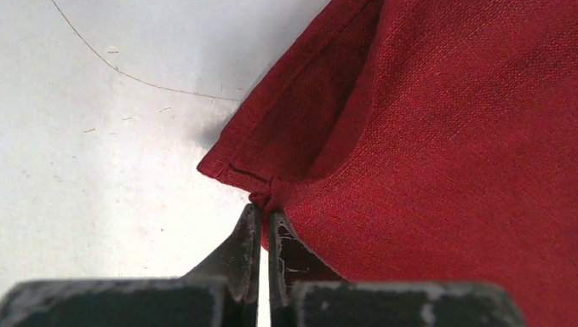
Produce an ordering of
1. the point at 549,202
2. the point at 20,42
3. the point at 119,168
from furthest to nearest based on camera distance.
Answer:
the point at 549,202 > the point at 119,168 > the point at 20,42

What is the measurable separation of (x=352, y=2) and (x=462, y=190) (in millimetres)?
105

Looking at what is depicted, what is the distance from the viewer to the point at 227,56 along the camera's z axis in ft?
0.45

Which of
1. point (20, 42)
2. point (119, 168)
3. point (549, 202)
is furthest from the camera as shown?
point (549, 202)

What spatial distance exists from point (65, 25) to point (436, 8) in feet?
0.42

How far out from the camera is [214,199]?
185mm

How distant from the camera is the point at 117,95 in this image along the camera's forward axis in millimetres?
144

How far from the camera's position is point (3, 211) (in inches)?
7.04

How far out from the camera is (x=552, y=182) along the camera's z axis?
18.4cm

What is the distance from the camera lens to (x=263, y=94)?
0.473 feet

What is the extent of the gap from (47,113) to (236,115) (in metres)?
0.08

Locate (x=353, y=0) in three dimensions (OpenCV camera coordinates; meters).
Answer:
(0.022, -0.056, 0.127)

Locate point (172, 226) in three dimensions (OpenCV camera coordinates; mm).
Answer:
(-63, 34, 194)

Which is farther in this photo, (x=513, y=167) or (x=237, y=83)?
(x=513, y=167)

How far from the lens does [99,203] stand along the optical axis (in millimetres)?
180

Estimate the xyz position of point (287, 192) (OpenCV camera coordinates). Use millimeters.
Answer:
(-1, 13, 157)

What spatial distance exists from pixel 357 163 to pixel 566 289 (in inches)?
7.72

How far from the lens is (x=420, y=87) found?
0.462 ft

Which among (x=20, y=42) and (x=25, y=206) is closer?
(x=20, y=42)

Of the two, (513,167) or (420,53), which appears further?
(513,167)

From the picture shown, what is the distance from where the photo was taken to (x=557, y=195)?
0.19m

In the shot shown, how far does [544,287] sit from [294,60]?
227 mm

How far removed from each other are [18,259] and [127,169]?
10.4 centimetres
